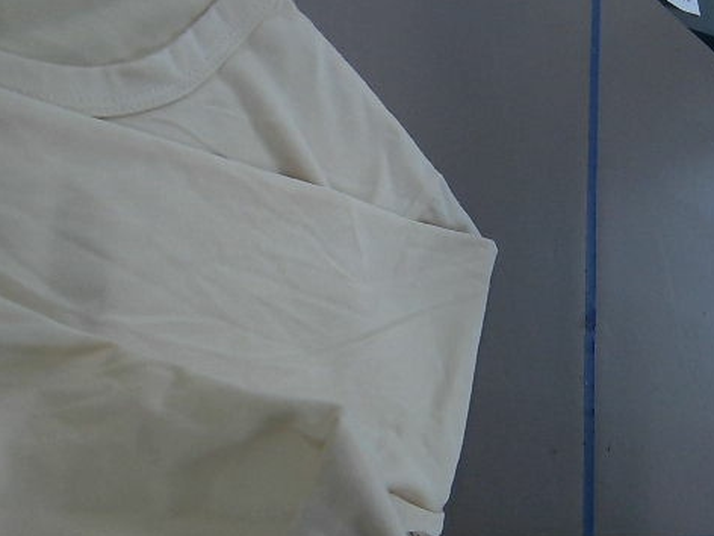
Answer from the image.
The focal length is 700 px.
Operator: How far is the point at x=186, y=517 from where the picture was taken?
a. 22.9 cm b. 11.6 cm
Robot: a.
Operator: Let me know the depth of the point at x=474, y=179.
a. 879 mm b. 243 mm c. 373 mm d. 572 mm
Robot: c.
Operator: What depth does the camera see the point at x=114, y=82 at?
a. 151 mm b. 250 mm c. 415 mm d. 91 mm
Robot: b.
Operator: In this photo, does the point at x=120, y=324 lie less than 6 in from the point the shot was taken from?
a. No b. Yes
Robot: a.
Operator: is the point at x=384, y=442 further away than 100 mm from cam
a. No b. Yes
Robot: b.
